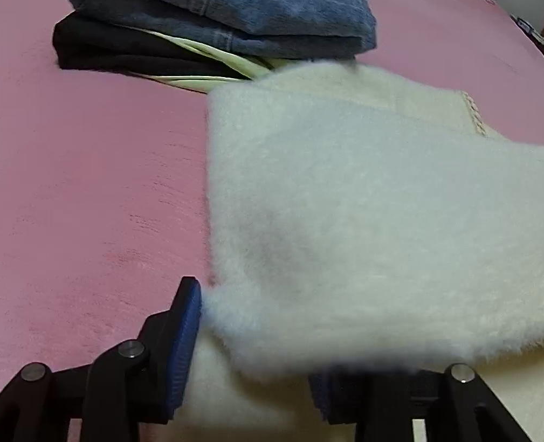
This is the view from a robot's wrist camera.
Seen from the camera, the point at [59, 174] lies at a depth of 16.1 centimeters.
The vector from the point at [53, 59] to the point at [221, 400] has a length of 30.3 centimeters.
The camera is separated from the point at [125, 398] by 5.9 centimeters.
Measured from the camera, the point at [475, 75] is 38.2 centimeters away.
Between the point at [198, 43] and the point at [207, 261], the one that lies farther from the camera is the point at [198, 43].
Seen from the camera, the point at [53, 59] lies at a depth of 22.7 centimeters.
